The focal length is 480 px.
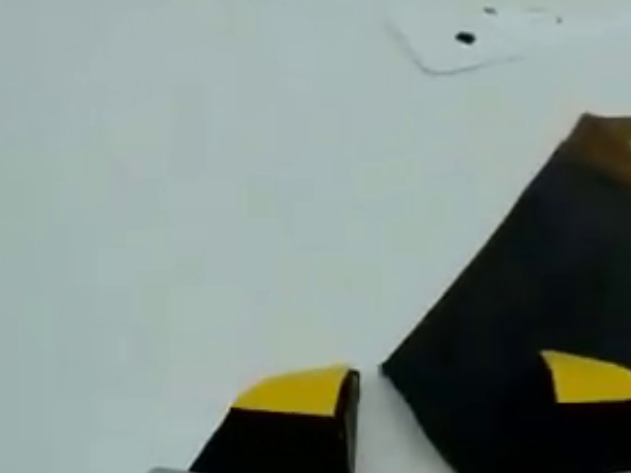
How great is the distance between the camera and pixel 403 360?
13.1cm

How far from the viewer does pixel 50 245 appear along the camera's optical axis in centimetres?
16.5

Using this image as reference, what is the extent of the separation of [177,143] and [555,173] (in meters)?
0.150

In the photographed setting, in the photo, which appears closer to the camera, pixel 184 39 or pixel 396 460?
pixel 396 460

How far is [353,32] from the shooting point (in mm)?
225

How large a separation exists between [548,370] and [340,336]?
0.209 feet

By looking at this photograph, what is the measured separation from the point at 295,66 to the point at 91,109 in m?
0.100

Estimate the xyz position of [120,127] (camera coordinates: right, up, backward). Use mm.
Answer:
(-88, 43, -197)

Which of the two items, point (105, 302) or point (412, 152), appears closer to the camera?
point (105, 302)

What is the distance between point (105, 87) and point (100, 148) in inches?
1.67

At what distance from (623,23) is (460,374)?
24.3cm

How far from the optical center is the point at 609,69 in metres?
0.202

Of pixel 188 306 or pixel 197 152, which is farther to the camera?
pixel 197 152

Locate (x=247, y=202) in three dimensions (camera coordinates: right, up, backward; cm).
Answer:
(-2.4, 1.1, -17.1)

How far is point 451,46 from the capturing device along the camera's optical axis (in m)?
0.216

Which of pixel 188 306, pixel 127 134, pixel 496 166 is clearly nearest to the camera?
pixel 188 306

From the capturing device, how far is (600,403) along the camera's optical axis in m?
0.077

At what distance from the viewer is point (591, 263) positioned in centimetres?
14.0

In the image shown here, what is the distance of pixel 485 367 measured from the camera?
0.414ft

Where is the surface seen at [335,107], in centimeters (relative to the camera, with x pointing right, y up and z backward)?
(0.8, 5.3, -19.5)

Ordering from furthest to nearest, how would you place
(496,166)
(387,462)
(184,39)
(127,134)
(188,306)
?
(184,39)
(127,134)
(496,166)
(188,306)
(387,462)

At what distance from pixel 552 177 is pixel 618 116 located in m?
0.064

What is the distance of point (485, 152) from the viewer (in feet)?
0.579
